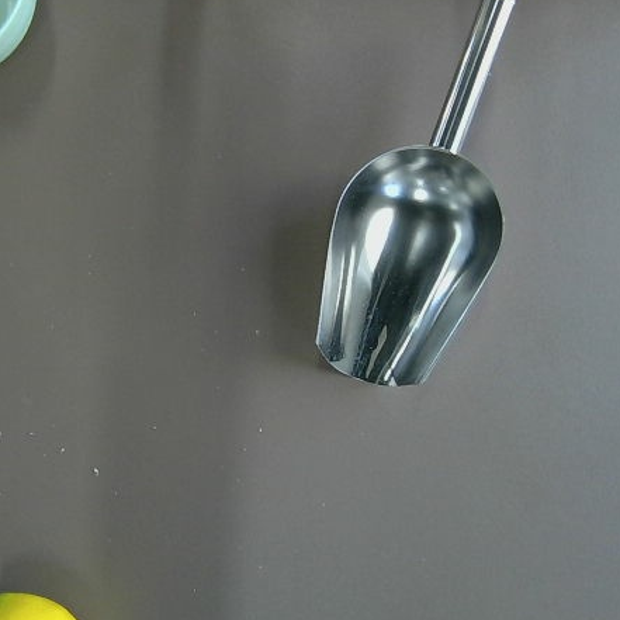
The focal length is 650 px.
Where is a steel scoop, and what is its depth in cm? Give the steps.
Location: (408, 283)
Edge pixels: (378, 157), (502, 224)
Apparent span = sqrt((502 - 378)^2 + (224 - 157)^2) = 141 px
Real span ≈ 8.2 cm
Depth = focal length * real span / apparent span = 650 * 8.2 / 141 = 37.8 cm
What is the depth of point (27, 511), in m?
0.439
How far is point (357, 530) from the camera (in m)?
0.417
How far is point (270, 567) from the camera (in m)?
0.421
